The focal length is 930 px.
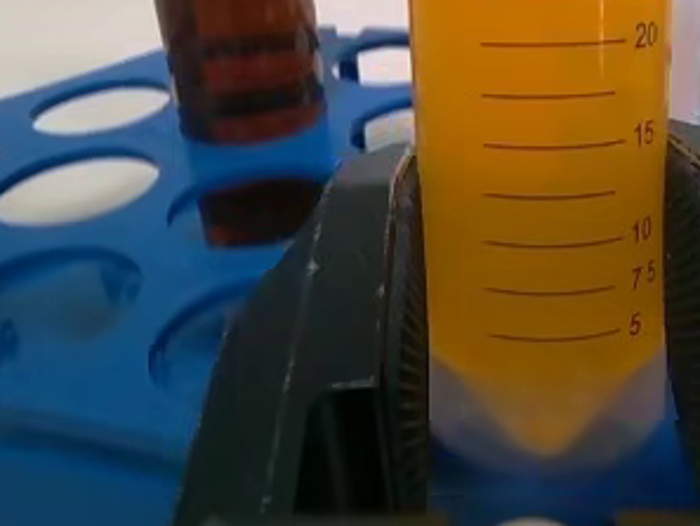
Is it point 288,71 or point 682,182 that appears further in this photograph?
point 288,71

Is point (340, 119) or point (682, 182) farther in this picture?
point (340, 119)

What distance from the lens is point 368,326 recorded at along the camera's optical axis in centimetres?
7.1

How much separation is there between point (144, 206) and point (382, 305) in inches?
3.60

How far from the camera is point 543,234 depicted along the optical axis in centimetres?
9.5

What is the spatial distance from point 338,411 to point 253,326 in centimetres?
1.1

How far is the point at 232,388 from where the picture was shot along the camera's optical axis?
2.72 inches

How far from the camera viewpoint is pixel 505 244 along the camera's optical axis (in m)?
0.096

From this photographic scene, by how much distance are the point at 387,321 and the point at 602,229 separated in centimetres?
3.2

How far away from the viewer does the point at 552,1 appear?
8.6 cm

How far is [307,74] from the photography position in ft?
0.583

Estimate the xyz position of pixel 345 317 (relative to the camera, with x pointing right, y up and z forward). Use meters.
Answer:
(0.000, -0.004, 0.073)

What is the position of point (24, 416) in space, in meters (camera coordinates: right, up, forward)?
(-0.037, -0.017, 0.113)

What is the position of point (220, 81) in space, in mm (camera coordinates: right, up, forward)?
(-23, 33, 168)

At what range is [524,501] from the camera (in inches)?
3.96

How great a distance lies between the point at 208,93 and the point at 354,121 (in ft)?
0.094

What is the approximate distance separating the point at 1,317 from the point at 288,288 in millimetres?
76

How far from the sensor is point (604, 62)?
8.8 centimetres

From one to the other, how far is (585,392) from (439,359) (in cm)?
1.7

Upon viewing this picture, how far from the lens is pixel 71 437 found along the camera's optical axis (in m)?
0.116
